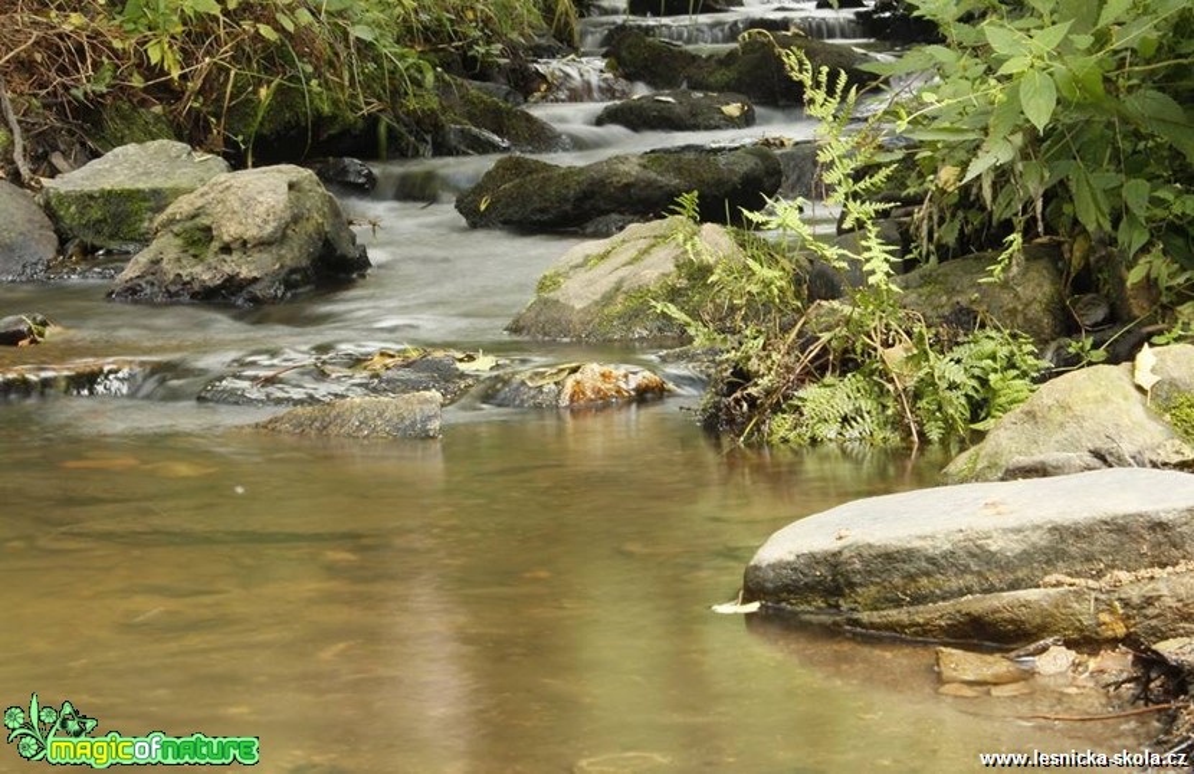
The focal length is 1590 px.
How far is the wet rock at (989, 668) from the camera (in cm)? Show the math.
Opposite edges: (935, 663), (1031, 672)
True size ≈ 18.5 cm
Size in the image = √((1031 - 935)² + (672 - 663)²) = 96 px
Depth = focal length × true size / size in the image = 1590 × 18.5 / 96 = 306.4 cm
